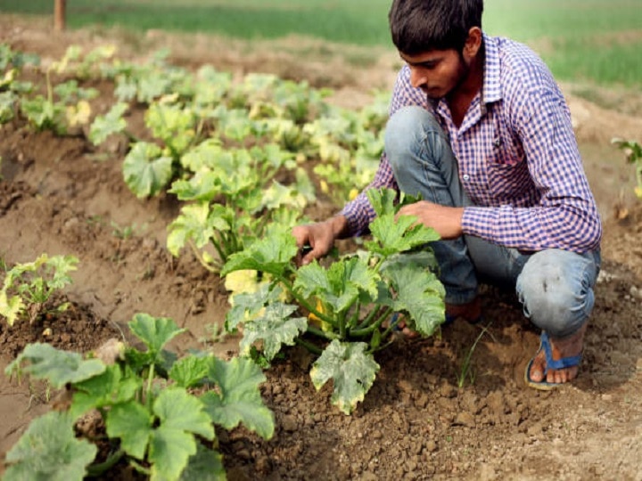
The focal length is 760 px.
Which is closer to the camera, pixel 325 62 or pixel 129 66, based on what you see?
pixel 129 66

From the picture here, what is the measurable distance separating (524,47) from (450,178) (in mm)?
700

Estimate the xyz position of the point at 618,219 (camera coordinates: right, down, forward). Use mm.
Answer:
(2021, -142, 5148)

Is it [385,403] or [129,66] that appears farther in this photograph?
[129,66]

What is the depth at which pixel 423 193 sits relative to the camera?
3.55 m

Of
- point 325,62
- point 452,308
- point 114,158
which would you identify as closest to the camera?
point 452,308

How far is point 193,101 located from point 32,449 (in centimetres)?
427

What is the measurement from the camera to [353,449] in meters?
2.99

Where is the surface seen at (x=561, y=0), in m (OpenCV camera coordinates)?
(2.59, -2.59, 8.15)

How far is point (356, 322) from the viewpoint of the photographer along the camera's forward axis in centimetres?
328

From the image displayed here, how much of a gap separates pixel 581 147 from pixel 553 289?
343 centimetres

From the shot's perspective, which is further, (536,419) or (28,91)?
(28,91)

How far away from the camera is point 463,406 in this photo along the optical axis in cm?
331

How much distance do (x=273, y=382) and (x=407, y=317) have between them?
640mm

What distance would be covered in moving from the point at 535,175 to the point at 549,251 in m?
0.33

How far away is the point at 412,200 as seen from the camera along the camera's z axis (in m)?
3.38

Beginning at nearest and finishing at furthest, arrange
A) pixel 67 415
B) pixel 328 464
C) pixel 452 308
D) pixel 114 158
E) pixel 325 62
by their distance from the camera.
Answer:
pixel 67 415 → pixel 328 464 → pixel 452 308 → pixel 114 158 → pixel 325 62

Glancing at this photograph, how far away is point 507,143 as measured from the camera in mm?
3250

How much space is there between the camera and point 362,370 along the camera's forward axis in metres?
3.09

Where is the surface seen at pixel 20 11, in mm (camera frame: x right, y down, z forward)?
(-3102, -2367, 7809)

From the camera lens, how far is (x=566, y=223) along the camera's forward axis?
3.04 meters

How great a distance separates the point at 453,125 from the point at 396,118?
0.27 metres

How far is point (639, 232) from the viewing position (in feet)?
16.3
